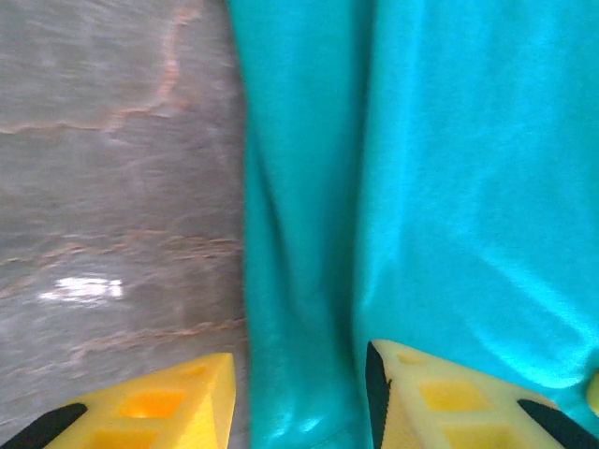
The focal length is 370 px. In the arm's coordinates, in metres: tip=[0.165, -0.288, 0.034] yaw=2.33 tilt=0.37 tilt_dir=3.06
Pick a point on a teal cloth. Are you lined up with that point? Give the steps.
Teal cloth: at (423, 156)
Where the gripper would land: (279, 321)
Error right in the image ≈ 0.047 m
Error up in the image ≈ 0.049 m
Image right, in the arm's axes = (cos(yaw), sin(yaw)) = (cos(2.33), sin(2.33)) = (-0.688, 0.725)
Image up, in the arm's axes = (-sin(yaw), cos(yaw)) = (-0.725, -0.688)
Move = error right × image right + error up × image up = 0.047 × (-0.688, 0.725) + 0.049 × (-0.725, -0.688) = (-0.068, 0.000) m
Goal = tip + move = (0.165, -0.288) + (-0.068, 0.000) = (0.097, -0.288) m
Length of the move = √((-0.068)² + 0.000²) = 0.068 m
Lined up (within 0.02 m)? 0.068 ≥ 0.02, so no
